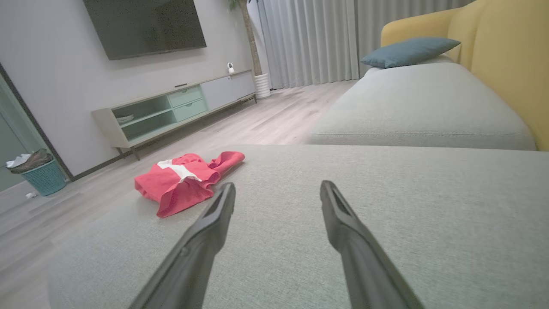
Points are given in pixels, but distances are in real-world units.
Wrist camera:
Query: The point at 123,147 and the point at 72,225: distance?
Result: 1.12 m
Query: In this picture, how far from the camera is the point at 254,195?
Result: 0.33 m
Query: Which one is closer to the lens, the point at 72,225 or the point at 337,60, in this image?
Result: the point at 72,225
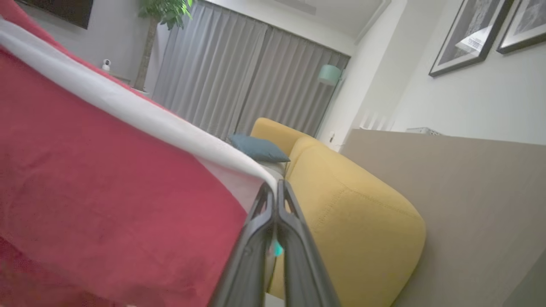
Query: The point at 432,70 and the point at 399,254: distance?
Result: 1.38 m
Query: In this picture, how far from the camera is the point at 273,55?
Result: 3.59 m
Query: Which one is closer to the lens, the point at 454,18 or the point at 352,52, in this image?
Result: the point at 454,18
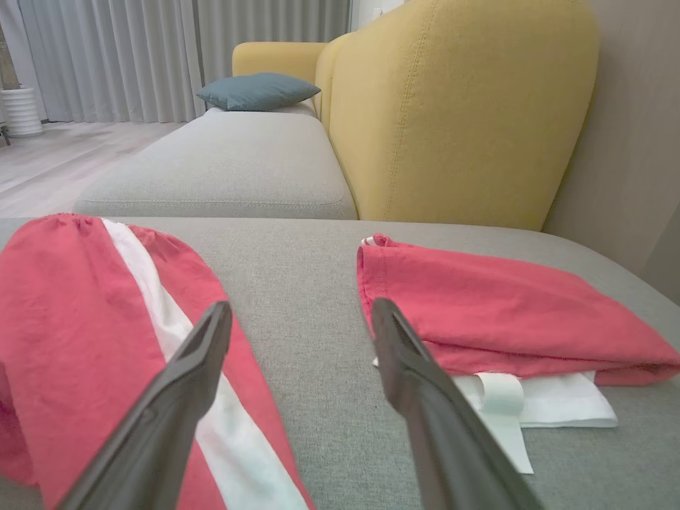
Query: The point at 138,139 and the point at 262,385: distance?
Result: 3.14 m
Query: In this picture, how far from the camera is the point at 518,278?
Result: 0.29 m
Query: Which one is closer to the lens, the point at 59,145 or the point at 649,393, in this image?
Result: the point at 649,393
